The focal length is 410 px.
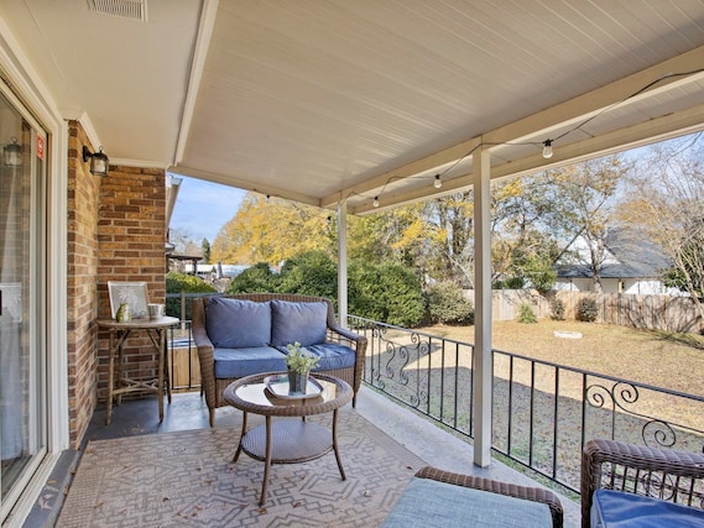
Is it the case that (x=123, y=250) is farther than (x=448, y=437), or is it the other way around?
(x=123, y=250)

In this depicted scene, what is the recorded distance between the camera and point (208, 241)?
13886 millimetres

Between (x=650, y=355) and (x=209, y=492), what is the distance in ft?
26.9

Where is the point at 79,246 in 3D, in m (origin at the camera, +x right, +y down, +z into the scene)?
(-1.90, -0.12, 2.82)

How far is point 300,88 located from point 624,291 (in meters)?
10.2

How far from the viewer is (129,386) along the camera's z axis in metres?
3.65

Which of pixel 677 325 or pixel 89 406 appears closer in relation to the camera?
pixel 89 406

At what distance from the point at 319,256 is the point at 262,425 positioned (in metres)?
6.33

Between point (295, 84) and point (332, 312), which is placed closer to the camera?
point (295, 84)

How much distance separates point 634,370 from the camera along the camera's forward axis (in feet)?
23.9

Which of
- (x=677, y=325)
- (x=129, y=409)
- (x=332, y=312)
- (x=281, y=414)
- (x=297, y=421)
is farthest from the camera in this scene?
(x=677, y=325)

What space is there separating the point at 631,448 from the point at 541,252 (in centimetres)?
959

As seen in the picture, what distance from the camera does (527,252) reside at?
10.3 metres

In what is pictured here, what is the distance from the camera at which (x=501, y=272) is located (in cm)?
1050

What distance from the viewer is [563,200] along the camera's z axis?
391 inches

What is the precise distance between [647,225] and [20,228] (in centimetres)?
938

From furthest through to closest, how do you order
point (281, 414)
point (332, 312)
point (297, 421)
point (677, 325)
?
point (677, 325), point (332, 312), point (297, 421), point (281, 414)

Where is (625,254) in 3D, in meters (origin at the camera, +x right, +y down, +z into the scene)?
(6.20, -0.22, 9.41)

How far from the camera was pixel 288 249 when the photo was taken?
962 centimetres

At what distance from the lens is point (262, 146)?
12.1 feet

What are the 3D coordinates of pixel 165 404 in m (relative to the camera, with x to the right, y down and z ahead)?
(-1.71, 1.29, 3.72)

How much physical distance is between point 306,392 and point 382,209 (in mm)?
2881

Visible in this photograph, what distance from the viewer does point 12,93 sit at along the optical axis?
1.88 m
